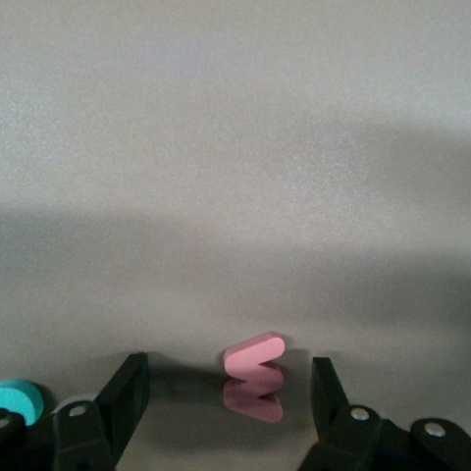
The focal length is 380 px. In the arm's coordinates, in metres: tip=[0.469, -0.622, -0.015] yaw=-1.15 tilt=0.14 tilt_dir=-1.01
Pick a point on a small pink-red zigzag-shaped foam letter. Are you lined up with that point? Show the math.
Small pink-red zigzag-shaped foam letter: pixel (254, 355)
Where the gripper would land: (229, 383)
Offset right in the picture ≈ 0.009 m
Offset up in the picture ≈ 0.017 m
Picture right, in the arm's axes = (cos(yaw), sin(yaw)) = (cos(-1.15), sin(-1.15)) = (0.408, -0.913)
Picture up, in the arm's axes = (-sin(yaw), cos(yaw)) = (0.913, 0.408)
Move = offset right × picture right + offset up × picture up = 0.009 × (0.408, -0.913) + 0.017 × (0.913, 0.408) = (0.019, -0.001) m
New position = tip + move = (0.469, -0.622) + (0.019, -0.001) = (0.488, -0.623) m
Length of the move = √(0.019² + (-0.001)²) = 0.019 m
Lined up (within 0.02 m)? 0.019 < 0.02, so yes
